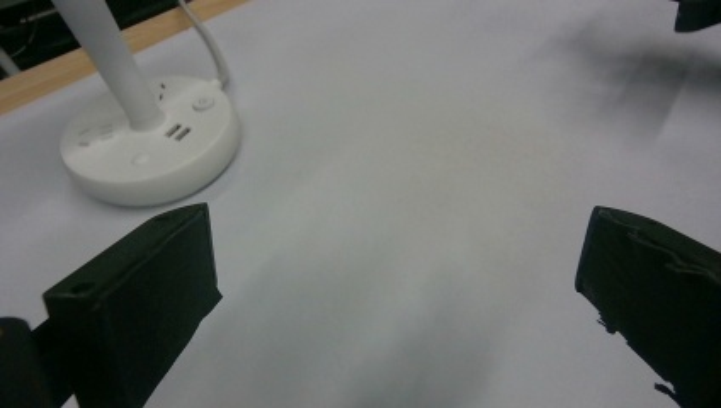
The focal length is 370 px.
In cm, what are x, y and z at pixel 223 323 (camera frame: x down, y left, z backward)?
(6.6, 7.4, -20.0)

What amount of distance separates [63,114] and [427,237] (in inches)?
12.54

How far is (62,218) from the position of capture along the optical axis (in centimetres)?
24.4

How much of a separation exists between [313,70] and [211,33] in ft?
0.442

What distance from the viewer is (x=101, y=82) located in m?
0.338

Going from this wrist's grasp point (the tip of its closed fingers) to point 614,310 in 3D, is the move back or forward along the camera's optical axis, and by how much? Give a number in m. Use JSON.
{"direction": "back", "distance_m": 0.035}

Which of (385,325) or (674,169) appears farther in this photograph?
(674,169)

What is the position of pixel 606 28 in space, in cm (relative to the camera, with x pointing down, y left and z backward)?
(-19.3, -27.3, -40.2)

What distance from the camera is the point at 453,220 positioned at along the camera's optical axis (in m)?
0.244

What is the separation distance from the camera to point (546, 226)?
0.240 m

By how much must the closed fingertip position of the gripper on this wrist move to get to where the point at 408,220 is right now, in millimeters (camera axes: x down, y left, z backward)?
(4, -22, -131)

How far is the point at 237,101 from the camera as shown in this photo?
0.320 m

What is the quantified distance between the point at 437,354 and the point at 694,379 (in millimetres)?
140

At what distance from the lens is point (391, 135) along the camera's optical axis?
0.965ft

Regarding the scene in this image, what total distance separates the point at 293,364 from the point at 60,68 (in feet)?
1.336

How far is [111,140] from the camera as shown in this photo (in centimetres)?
24.6

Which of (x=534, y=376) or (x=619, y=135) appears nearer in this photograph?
(x=534, y=376)

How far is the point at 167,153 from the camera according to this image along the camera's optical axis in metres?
0.239

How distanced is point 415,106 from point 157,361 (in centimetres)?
28.6

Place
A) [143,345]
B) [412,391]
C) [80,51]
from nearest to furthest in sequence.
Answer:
[143,345] → [412,391] → [80,51]

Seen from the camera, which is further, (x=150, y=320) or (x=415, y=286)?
(x=415, y=286)

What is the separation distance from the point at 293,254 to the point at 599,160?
0.237 metres

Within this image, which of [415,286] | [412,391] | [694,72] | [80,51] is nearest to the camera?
[412,391]

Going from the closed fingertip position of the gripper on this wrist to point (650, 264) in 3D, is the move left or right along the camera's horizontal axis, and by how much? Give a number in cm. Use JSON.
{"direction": "right", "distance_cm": 4.4}

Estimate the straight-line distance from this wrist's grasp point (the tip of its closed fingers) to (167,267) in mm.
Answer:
63

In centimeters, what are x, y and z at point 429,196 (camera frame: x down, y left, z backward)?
(-0.5, -4.9, -25.6)

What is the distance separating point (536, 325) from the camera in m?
0.200
